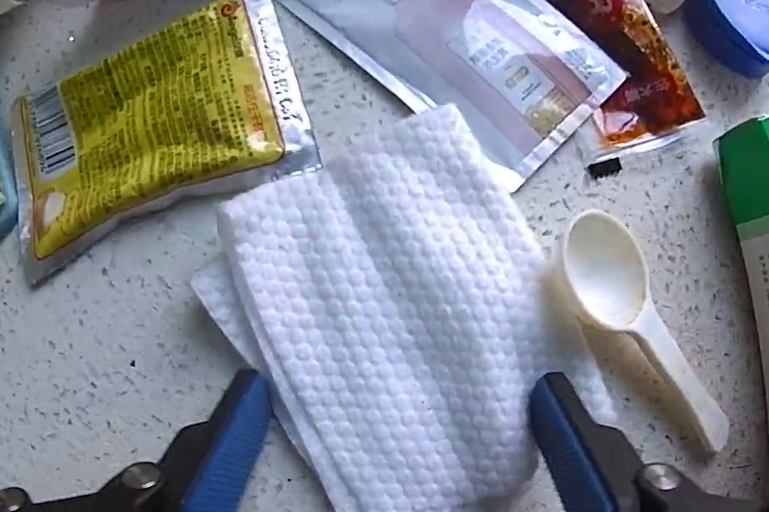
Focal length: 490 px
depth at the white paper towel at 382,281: 11.8 cm
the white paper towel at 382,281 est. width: 7.6 cm
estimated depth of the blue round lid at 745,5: 12.5 cm
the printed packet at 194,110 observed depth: 12.4 cm
